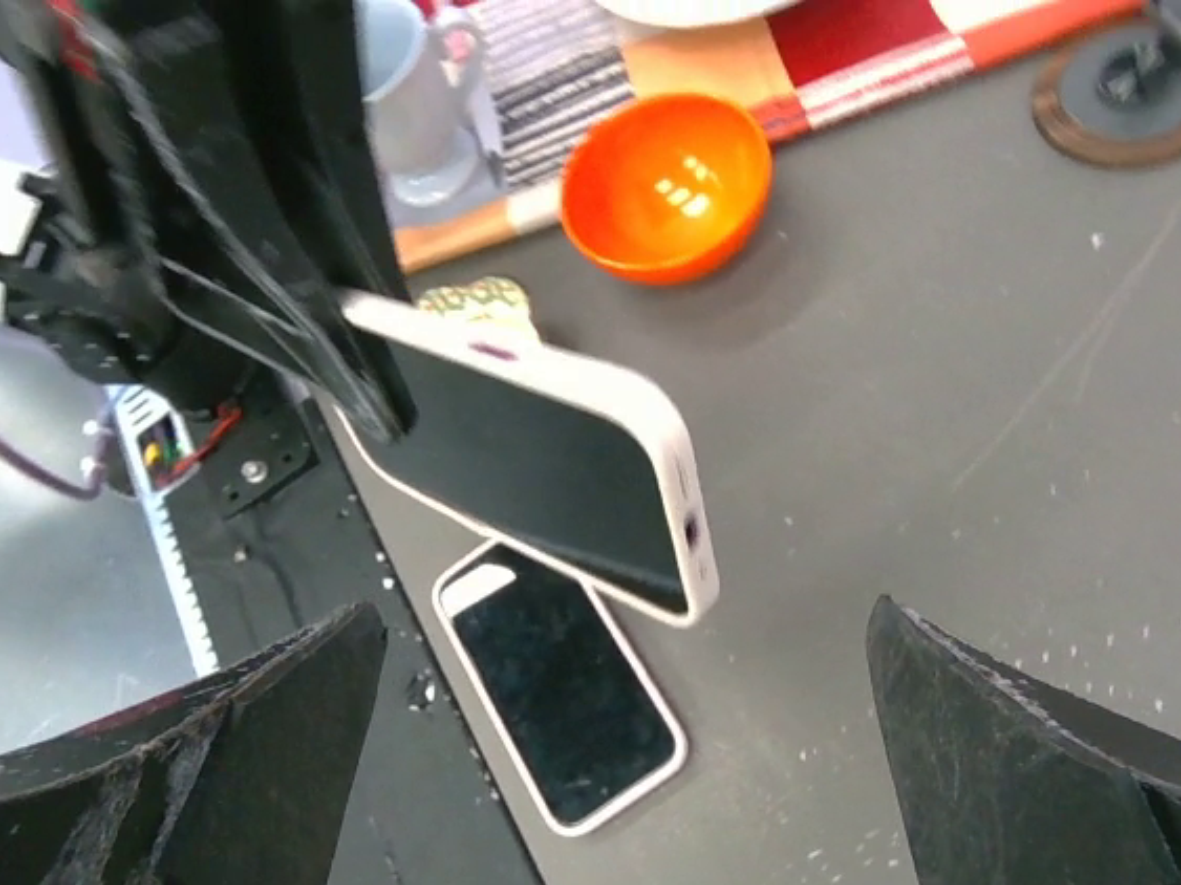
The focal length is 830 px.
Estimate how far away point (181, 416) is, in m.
0.525
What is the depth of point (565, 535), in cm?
22.7
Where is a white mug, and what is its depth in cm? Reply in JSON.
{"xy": [424, 145], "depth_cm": 49.9}
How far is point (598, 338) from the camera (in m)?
0.470
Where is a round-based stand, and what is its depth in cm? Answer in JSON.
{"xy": [1110, 116], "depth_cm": 42.0}
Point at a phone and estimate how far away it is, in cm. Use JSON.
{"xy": [592, 735], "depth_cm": 38.8}
